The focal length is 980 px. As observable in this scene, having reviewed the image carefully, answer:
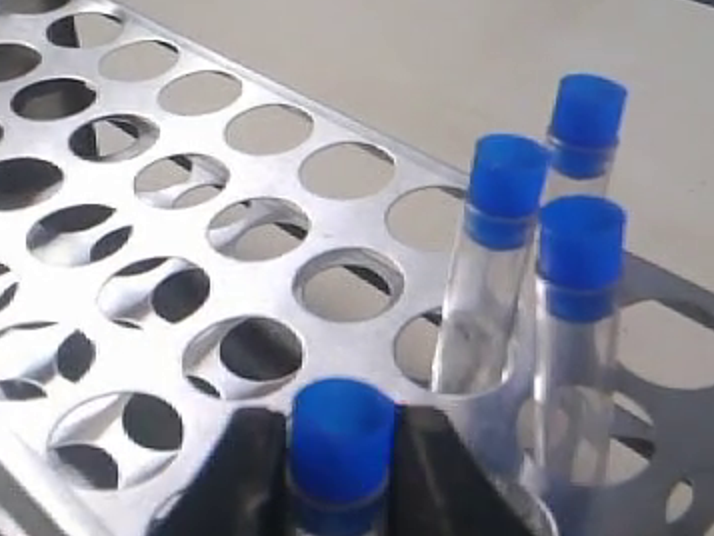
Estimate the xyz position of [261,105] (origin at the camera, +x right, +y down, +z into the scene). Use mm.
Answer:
(-23, -39, 235)

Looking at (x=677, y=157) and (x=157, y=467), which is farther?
(x=677, y=157)

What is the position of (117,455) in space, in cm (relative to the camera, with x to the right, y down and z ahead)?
(-3.8, 3.0, 16.0)

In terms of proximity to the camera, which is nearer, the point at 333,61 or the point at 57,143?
the point at 57,143

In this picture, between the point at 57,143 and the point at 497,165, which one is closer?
the point at 497,165

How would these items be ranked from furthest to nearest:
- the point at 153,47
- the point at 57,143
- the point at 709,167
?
1. the point at 709,167
2. the point at 153,47
3. the point at 57,143

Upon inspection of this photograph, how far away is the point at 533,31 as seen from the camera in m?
0.445

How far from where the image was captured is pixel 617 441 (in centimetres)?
15.4

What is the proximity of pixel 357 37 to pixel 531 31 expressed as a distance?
0.260 feet

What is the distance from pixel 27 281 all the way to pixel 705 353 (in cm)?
19.3

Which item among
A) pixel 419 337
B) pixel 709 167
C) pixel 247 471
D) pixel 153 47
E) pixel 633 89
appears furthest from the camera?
pixel 633 89

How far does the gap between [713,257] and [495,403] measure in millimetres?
188

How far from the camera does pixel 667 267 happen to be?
1.043 ft

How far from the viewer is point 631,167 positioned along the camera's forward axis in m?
0.361

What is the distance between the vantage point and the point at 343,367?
168 mm

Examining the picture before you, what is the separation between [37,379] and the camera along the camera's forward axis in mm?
170

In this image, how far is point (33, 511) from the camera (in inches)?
6.03

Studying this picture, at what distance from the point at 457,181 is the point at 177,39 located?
10.1 cm

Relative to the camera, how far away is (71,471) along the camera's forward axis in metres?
0.154

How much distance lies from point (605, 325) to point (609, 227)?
0.054 feet

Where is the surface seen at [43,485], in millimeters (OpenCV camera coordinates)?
(-48, 33, 152)

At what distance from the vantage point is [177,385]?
6.57 inches

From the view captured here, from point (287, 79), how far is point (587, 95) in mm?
265
